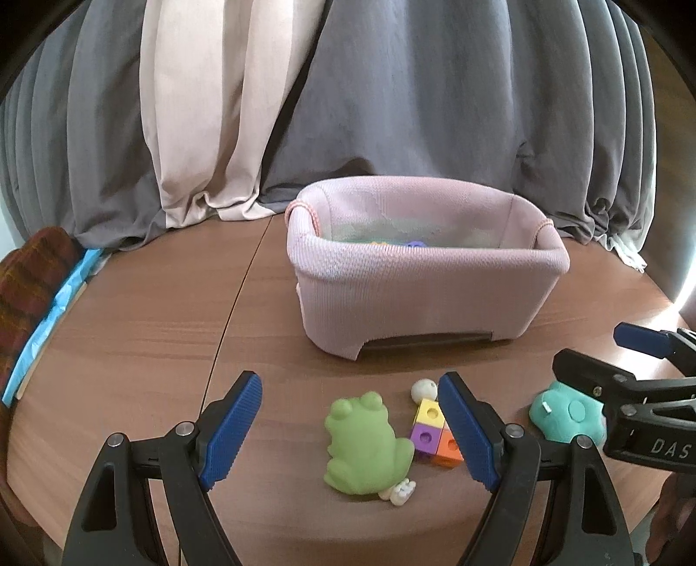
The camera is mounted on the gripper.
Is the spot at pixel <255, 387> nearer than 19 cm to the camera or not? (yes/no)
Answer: yes
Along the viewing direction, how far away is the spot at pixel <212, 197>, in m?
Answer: Somewhere near 0.449 m.
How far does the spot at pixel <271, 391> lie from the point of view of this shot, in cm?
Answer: Around 20.1 cm.
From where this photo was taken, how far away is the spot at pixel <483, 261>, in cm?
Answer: Estimated at 14.9 cm.
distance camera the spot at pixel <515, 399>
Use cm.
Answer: Approximately 18.7 cm.
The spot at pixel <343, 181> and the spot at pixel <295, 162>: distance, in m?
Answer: Close to 0.225 m.
